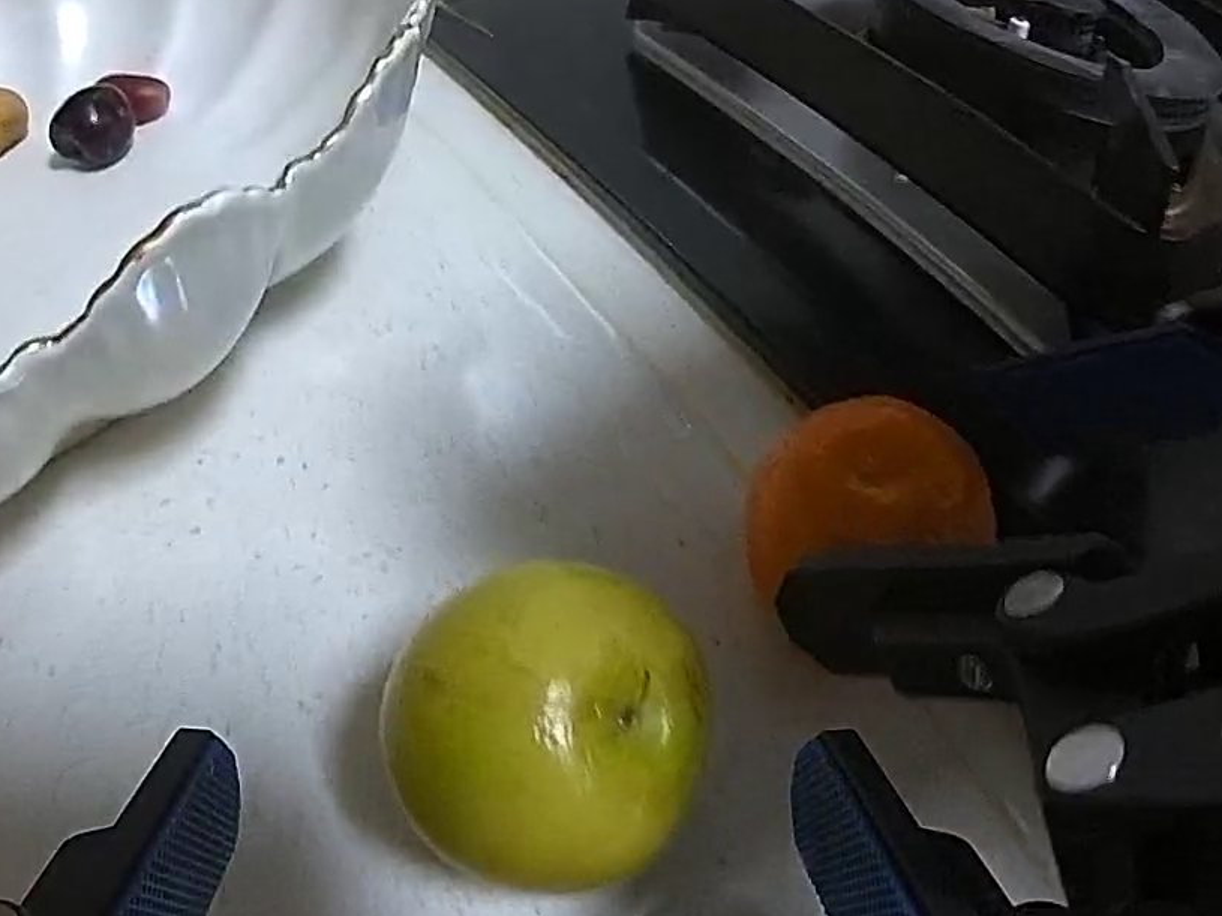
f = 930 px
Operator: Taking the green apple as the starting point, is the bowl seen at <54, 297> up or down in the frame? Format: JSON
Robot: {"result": "up"}
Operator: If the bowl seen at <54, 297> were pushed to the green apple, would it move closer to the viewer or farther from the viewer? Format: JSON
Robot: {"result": "closer"}
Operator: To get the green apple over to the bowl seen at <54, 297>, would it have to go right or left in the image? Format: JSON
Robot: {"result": "left"}
